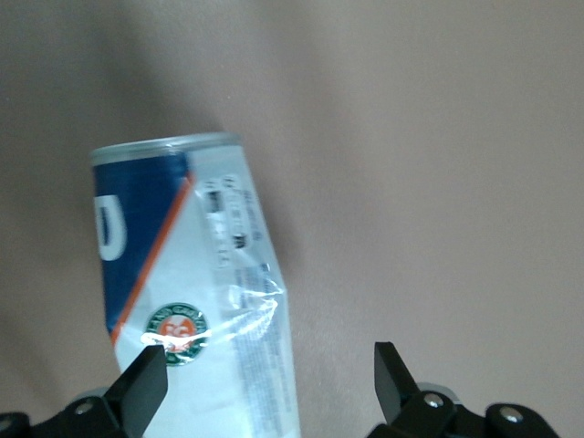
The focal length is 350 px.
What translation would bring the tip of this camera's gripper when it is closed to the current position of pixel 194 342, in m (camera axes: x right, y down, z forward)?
(-0.037, -0.001, 0.006)

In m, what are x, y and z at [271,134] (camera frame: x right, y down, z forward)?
(-0.015, -0.057, 0.236)

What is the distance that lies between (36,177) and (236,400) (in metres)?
0.173

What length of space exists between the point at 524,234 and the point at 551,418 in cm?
15.2

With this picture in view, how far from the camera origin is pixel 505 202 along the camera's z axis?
273 mm

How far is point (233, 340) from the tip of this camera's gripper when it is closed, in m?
0.022

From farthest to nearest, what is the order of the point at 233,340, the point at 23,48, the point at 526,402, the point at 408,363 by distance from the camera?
the point at 526,402 > the point at 408,363 > the point at 23,48 > the point at 233,340

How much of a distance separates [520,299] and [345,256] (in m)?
0.152

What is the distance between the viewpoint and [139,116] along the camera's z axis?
0.720 ft

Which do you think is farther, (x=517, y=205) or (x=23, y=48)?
(x=517, y=205)

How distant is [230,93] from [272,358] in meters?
0.165

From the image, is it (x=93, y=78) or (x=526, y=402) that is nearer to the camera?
(x=93, y=78)

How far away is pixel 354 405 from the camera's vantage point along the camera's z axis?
250 mm

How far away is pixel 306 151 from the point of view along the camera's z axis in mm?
241

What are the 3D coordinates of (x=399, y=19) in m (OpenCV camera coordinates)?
(0.076, -0.146, 0.254)

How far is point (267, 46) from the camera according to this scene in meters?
0.235

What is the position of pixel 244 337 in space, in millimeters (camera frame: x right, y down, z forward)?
(-25, 58, 176)

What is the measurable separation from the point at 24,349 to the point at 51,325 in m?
0.020

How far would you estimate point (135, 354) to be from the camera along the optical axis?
6.50 inches

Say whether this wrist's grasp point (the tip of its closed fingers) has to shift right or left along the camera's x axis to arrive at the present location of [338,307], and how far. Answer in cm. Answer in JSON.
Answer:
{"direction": "right", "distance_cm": 4.2}

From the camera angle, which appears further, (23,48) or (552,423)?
(552,423)

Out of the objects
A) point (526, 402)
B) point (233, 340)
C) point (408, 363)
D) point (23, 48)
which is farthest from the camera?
point (526, 402)

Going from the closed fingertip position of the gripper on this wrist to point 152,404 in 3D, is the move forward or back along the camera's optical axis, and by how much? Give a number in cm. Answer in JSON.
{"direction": "back", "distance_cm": 3.0}

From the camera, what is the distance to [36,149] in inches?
8.18

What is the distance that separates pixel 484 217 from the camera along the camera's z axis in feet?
0.884

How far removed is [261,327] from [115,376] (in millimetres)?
110

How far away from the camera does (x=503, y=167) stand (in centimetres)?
27.2
